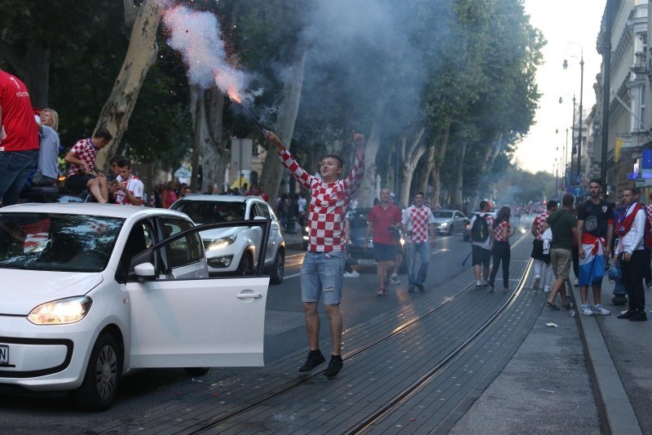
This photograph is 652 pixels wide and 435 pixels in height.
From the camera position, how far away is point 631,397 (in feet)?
24.5

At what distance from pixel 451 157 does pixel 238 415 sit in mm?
72794

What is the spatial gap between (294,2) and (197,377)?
18.7 meters

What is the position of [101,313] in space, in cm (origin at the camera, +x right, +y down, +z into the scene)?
(-153, 66, 637)

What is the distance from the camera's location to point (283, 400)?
721 centimetres

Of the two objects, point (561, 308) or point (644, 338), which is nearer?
point (644, 338)

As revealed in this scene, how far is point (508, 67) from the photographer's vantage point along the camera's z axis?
61000mm

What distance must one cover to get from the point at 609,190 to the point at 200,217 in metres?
38.7

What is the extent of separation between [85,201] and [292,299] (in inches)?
205

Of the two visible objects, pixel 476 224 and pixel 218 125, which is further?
pixel 218 125

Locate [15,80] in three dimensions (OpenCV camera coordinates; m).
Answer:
(-2.78, -1.23, 8.34)

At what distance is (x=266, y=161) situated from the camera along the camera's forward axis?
30312 millimetres

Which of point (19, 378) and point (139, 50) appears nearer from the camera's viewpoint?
point (19, 378)

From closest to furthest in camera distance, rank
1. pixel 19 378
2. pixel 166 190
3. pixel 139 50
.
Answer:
1. pixel 19 378
2. pixel 139 50
3. pixel 166 190

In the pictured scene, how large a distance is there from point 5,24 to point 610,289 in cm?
1676

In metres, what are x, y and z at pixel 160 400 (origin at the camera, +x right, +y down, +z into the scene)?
(-1.25, 1.38, 7.05)

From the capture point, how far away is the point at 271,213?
17641mm

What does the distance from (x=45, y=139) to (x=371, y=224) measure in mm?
7677

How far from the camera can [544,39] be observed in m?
72.4

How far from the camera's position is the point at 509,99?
213 feet

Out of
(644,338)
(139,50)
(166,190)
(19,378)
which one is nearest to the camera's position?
(19,378)

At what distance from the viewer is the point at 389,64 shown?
35375 millimetres

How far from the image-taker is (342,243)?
826 cm
